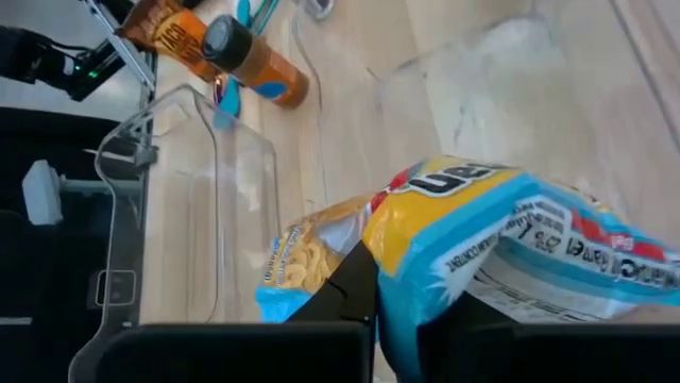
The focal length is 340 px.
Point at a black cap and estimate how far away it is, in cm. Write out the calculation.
Pixel: (227, 38)
Endpoints: (214, 63), (238, 23)
Span in pixels = √((238 − 214)² + (63 − 23)²) = 47 px
Real span ≈ 4.0 cm
Distance = focal length × real span / span in pixels = 340 × 4.0 / 47 = 28.9 cm
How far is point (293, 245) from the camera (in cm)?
13.2
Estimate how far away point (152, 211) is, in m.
0.483
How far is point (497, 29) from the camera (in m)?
0.275
